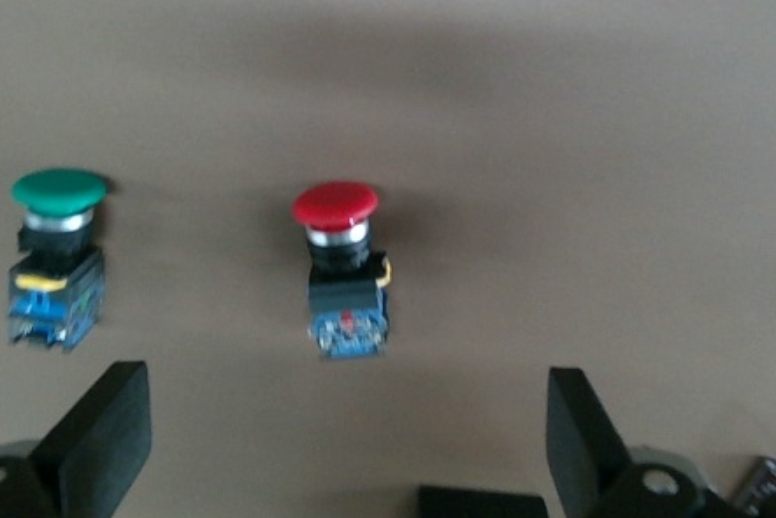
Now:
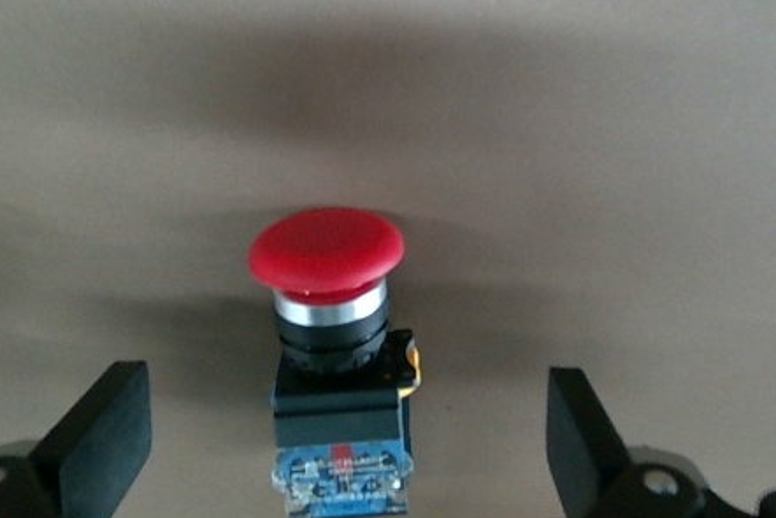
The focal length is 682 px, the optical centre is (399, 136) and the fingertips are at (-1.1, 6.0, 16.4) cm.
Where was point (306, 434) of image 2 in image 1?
[326, 306]
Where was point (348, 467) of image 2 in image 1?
[350, 325]
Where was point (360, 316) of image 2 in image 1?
[354, 240]
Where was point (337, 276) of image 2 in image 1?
[340, 218]
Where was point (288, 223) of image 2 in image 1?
[312, 190]
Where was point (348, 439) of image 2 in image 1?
[349, 309]
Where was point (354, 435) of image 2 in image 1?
[353, 306]
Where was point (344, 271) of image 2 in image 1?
[344, 215]
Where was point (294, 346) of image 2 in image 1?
[318, 257]
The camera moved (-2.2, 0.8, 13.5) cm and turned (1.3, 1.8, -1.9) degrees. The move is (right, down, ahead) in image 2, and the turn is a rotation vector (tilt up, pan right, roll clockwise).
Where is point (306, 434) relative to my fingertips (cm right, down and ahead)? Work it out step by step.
Same point in image 1: (326, 306)
Lens distortion: small
Without the rotation = (326, 306) rotated by (-1.3, -1.8, 1.9) degrees = (298, 320)
Parallax in y = 320 - 434 = -114 px
Pixels from centre = 320 - 136 = 184 px
Depth = (focal length * move down - pixels from centre * move ahead) / parallax = (682 * 0.8 - 184 * 13.5) / (-114) = (545.6 - 2484) / (-114) = -1938.4 / (-114) = 17.0 cm
Right of the camera = (x - centre x) * depth / focal length = (306 - 399) * 17.0 / 682 = -2.3 cm
Down from the camera = (y - centre y) * depth / focal length = (434 - 136) * 17.0 / 682 = 7.4 cm
From the fingertips = (right, down, depth) - fingertips = (-2.3, 7.4, 17.0) - (-1.1, 6.0, 16.4) = (-1.2, 1.4, 0.6) cm
Would the fingertips close on that exact spot? maybe
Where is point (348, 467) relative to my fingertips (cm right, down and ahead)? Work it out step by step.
Same point in image 1: (350, 325)
Lens distortion: small
Without the rotation = (350, 325) rotated by (-1.3, -1.8, 1.9) degrees = (321, 340)
Parallax in y = 340 - 467 = -127 px
Pixels from centre = 340 - 136 = 204 px
Depth = (focal length * move down - pixels from centre * move ahead) / parallax = (682 * 0.8 - 204 * 13.5) / (-127) = (545.6 - 2754) / (-127) = -2208.4 / (-127) = 17.4 cm
Right of the camera = (x - centre x) * depth / focal length = (348 - 399) * 17.4 / 682 = -1.3 cm
Down from the camera = (y - centre y) * depth / focal length = (467 - 136) * 17.4 / 682 = 8.4 cm
From the fingertips = (right, down, depth) - fingertips = (-1.3, 8.4, 17.4) - (-1.1, 6.0, 16.4) = (-0.2, 2.4, 1.0) cm
Would the fingertips close on that exact spot? no
